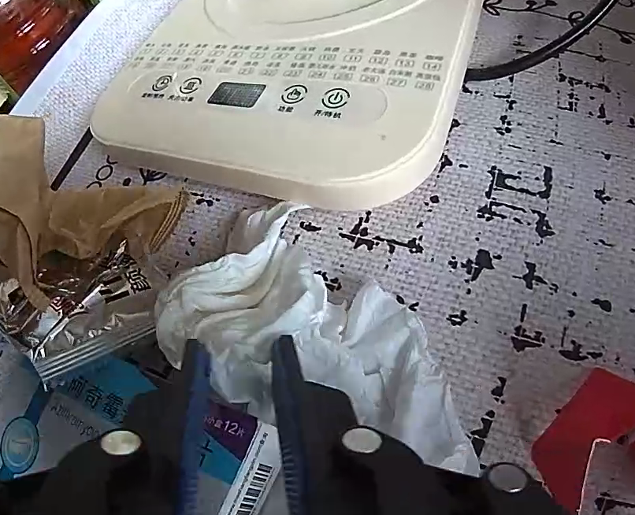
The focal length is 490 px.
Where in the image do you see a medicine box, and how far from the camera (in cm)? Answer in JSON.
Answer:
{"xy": [228, 457], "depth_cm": 12.3}

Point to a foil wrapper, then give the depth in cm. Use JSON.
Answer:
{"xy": [77, 309], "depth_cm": 14.6}

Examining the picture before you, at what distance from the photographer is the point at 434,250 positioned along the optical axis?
166 mm

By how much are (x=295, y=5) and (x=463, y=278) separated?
0.498 ft

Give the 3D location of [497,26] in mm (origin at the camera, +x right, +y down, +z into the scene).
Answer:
(95, -112, 212)

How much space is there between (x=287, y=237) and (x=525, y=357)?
98mm

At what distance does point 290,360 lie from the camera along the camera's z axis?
111 millimetres

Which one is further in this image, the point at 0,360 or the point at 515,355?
the point at 0,360

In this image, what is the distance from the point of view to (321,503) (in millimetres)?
70

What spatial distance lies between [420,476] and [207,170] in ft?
0.460

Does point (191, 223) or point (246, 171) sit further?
point (191, 223)

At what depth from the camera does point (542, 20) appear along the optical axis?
0.679 feet

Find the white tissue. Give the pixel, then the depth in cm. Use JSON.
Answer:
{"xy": [259, 283], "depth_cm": 14.4}

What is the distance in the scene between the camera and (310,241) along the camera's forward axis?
0.182 m

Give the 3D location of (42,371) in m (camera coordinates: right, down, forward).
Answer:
(-0.090, 0.040, 0.140)

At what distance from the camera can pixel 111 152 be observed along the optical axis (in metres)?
0.209

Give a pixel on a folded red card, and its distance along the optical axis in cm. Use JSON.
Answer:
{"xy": [605, 425], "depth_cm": 10.1}

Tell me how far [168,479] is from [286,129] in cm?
13.2

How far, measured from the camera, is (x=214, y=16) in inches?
8.97

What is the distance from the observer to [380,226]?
0.579 feet

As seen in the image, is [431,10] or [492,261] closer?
[492,261]
